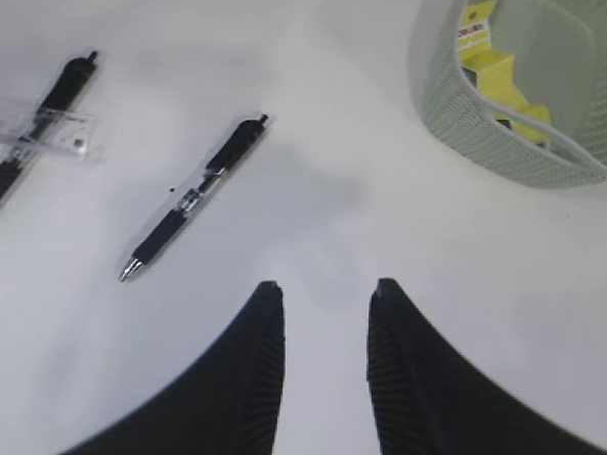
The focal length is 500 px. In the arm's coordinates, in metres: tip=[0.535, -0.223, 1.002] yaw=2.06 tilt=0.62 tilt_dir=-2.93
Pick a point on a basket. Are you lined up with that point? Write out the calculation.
Basket: at (576, 23)
Spot straight below the gripper: (257, 283)
Offset right in the picture ≈ 0.277 m
Offset up in the picture ≈ 0.221 m
Picture right, in the arm's axes = (cos(yaw), sin(yaw)) = (cos(2.06), sin(2.06)) = (-0.470, 0.883)
Picture up, in the arm's axes = (-sin(yaw), cos(yaw)) = (-0.883, -0.470)
Move = offset right * picture right + offset up * picture up = 0.277 * (-0.470, 0.883) + 0.221 * (-0.883, -0.470) = (-0.325, 0.141) m
New position = tip + move = (0.535, -0.223) + (-0.325, 0.141) = (0.210, -0.082) m
Distance to move = sqrt((-0.325)^2 + 0.141^2) = 0.354 m
Lined up (within 0.02 m)? 0.354 >= 0.02, so no
